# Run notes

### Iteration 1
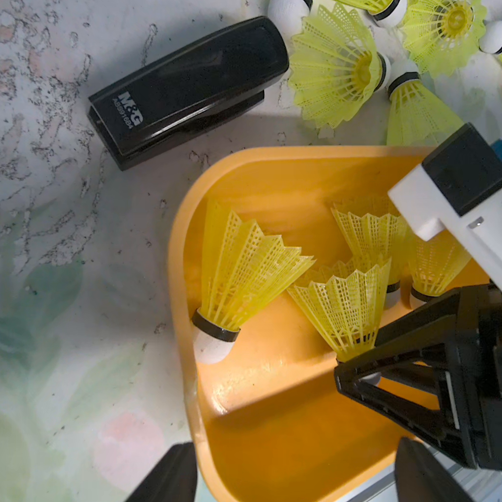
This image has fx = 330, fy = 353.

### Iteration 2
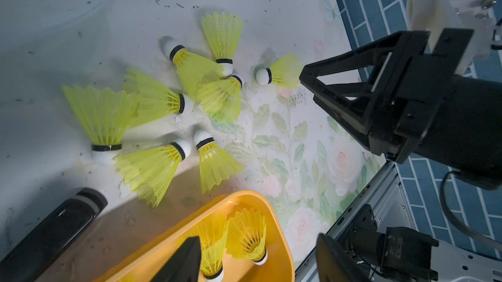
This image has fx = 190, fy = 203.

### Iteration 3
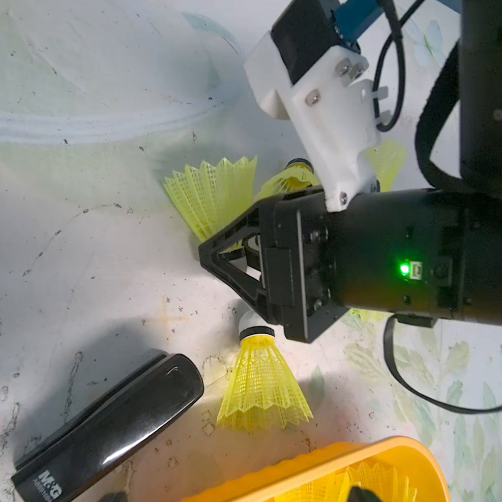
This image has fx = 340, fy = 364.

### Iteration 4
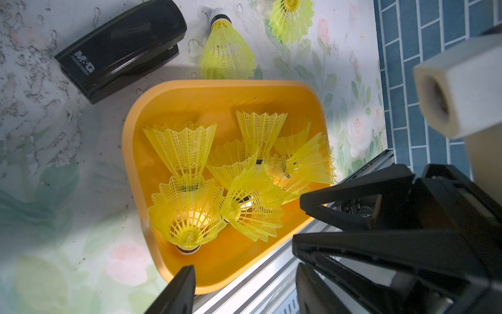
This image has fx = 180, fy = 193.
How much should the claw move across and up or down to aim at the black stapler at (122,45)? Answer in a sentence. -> In its own frame, the gripper should go toward the black stapler at (122,45) by 9.5 cm to the left and 10.5 cm up.
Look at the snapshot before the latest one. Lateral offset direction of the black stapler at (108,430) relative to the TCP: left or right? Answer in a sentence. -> The side of the gripper that the black stapler at (108,430) is on is the left.
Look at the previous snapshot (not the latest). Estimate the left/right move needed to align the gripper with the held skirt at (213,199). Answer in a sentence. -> To line the gripper up with the held skirt at (213,199), it needs to move 1.7 cm to the left.
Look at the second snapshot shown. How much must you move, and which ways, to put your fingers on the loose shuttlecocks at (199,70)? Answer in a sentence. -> Using the gripper's own axes, the move from the fingertips to the loose shuttlecocks at (199,70) is 7.9 cm to the left, 4.5 cm up and 19.7 cm forward.
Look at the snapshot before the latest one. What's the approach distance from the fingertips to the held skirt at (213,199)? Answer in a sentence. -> The axial distance from the jaws to the held skirt at (213,199) is 18.4 cm.
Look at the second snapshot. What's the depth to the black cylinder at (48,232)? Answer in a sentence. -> The depth of the black cylinder at (48,232) is 15.5 cm.
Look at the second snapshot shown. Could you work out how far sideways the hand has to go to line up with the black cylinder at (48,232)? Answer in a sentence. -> The side offset from the fingertips to the black cylinder at (48,232) works out to 17.4 cm to the left.
